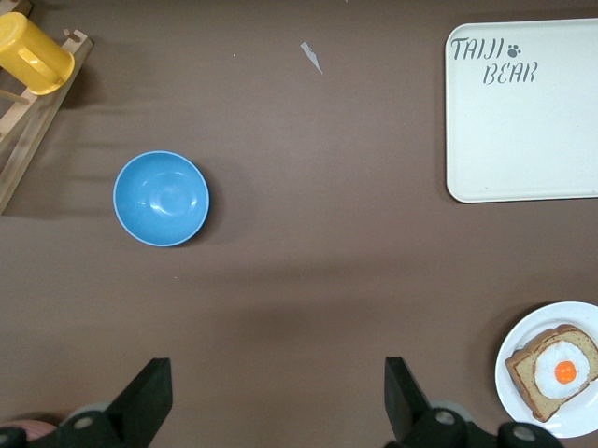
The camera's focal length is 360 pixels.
To face the blue bowl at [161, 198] head-on, the hand should translate 20.2 centimetres to the left and 7.4 centimetres up.
In the gripper's forward direction, the gap from the tips to the blue bowl measures 38.7 centimetres.
